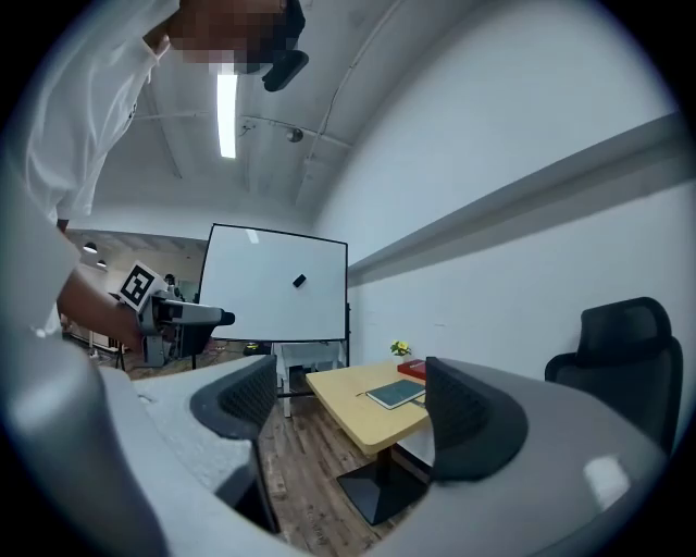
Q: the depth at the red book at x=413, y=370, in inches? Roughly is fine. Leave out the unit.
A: 29
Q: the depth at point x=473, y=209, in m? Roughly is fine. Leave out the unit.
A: 0.58
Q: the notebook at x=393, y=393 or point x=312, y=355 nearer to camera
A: notebook at x=393, y=393
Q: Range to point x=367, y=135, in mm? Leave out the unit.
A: 1454
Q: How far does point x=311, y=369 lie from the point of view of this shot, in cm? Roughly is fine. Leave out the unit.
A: 226
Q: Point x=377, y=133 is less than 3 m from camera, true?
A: yes
